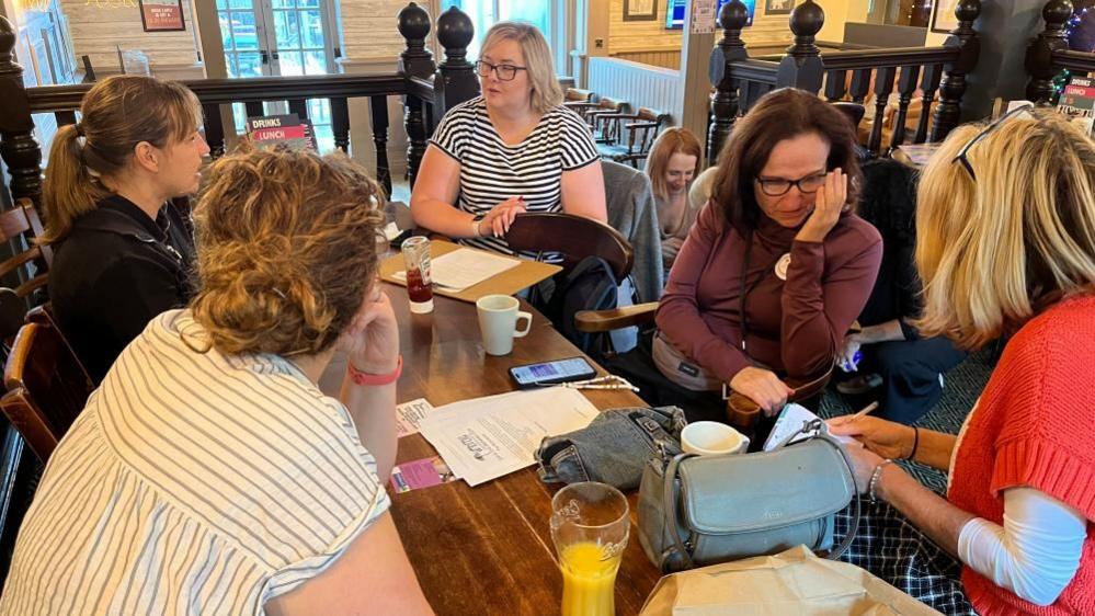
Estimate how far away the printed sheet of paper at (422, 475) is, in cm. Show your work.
Edges: (390, 482), (449, 469)
Physical span ≈ 9.2 cm
Span in pixels = √((449 − 390)² + (482 − 469)²) = 60 px
Focal length ≈ 760 px
Depth = focal length × physical span ÷ span in pixels = 760 × 9.2 ÷ 60 = 116.5 cm
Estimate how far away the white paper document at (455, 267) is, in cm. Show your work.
Edges: (391, 276), (520, 260)
Physical span ≈ 33.1 cm
Span in pixels = √((520 − 391)² + (276 − 260)²) = 130 px
Depth = focal length × physical span ÷ span in pixels = 760 × 33.1 ÷ 130 = 193.5 cm
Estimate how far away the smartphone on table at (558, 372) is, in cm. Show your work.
Edges: (510, 379), (592, 366)
Physical span ≈ 15.7 cm
Span in pixels = √((592 − 510)² + (379 − 366)²) = 83 px
Depth = focal length × physical span ÷ span in pixels = 760 × 15.7 ÷ 83 = 143.8 cm
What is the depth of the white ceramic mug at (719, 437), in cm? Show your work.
Edges: (679, 438), (749, 439)
Physical span ≈ 10.0 cm
Span in pixels = √((749 − 679)² + (439 − 438)²) = 70 px
Depth = focal length × physical span ÷ span in pixels = 760 × 10.0 ÷ 70 = 108.6 cm
